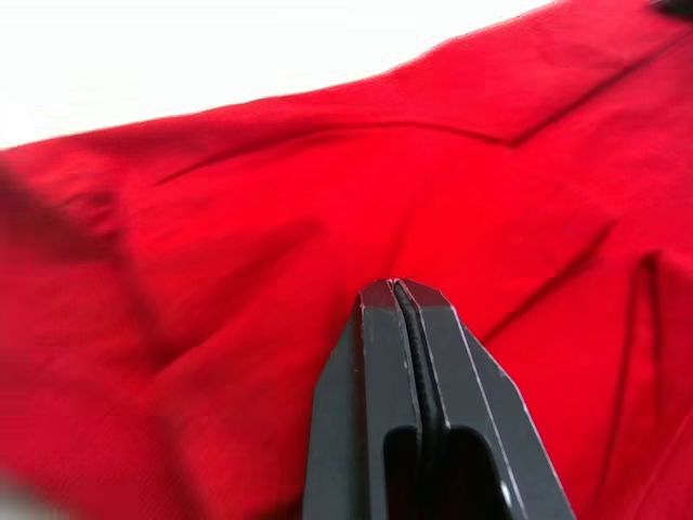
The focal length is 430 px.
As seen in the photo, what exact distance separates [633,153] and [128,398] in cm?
16.3

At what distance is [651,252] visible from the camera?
115mm

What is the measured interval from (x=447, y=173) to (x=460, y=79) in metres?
0.05

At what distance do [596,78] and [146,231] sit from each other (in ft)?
0.54

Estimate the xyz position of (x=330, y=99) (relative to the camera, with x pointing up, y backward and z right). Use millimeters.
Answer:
(48, -129, -5)

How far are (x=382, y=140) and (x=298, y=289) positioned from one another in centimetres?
5.6

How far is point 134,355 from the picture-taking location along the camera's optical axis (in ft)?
0.28

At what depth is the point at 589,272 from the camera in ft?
0.36

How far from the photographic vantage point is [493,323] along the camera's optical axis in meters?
0.10

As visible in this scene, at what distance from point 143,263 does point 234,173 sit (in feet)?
0.11

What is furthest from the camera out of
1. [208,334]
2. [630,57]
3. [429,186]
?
[630,57]

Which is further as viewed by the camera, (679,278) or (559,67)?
(559,67)

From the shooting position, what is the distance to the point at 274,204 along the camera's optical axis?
108mm

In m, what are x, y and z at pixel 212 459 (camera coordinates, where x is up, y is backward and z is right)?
(-0.034, -0.072, -0.023)

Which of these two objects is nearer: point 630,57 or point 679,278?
point 679,278

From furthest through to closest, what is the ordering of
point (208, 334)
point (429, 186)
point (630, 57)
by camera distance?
1. point (630, 57)
2. point (429, 186)
3. point (208, 334)

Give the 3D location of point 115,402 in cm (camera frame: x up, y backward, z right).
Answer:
(-2.7, -8.0, -4.4)

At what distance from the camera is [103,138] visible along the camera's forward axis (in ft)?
0.35

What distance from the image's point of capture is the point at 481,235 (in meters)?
0.11

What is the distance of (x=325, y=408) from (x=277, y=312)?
0.106 ft

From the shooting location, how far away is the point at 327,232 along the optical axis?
104 millimetres

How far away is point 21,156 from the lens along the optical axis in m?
0.10

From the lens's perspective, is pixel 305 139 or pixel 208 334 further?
pixel 305 139
